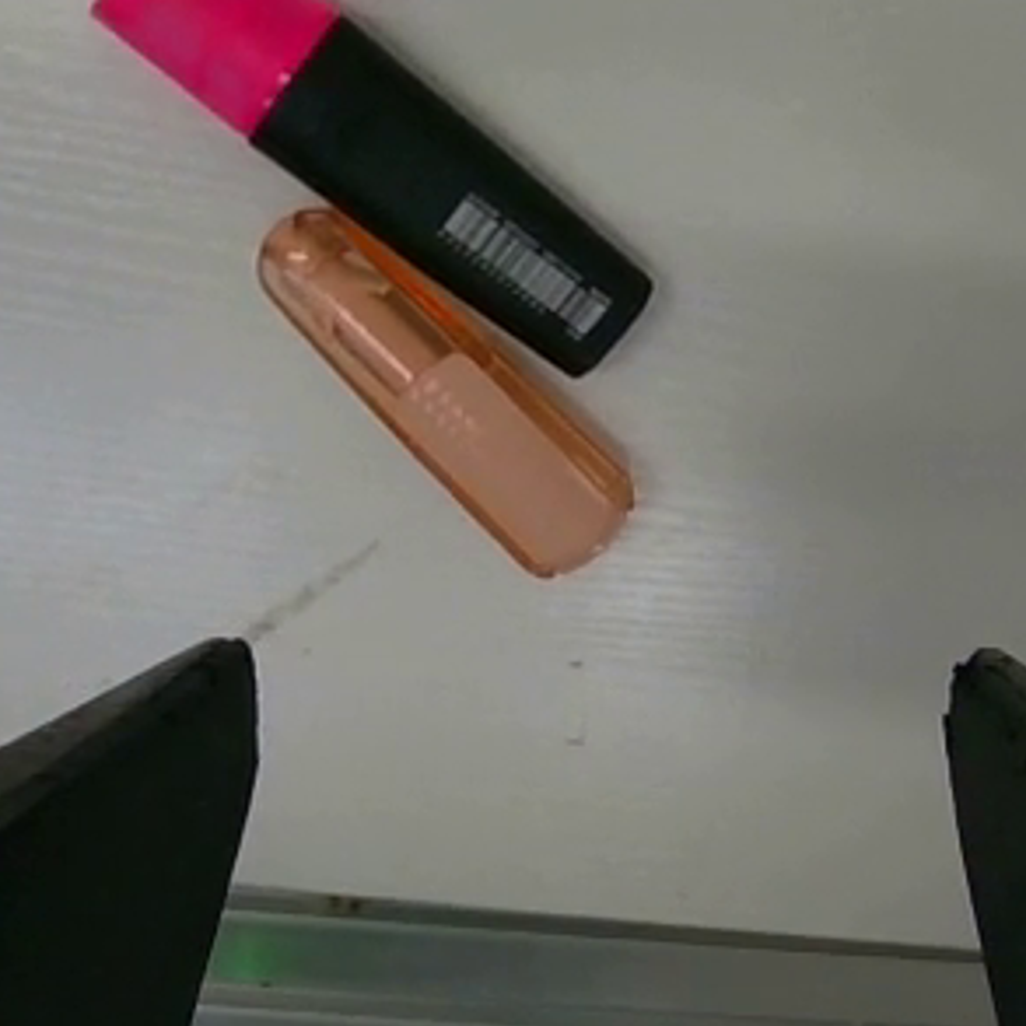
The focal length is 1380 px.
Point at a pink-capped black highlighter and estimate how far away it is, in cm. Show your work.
Location: (243, 33)
Opposite edges: (330, 196), (422, 82)
Apparent size = √((422 − 330)² + (196 − 82)²) = 146 px
True size ≈ 2.5 cm
Depth = focal length × true size / apparent size = 1380 × 2.5 / 146 = 23.6 cm
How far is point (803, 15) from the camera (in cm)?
24.3
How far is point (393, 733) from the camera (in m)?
0.292
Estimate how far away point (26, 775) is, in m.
0.103
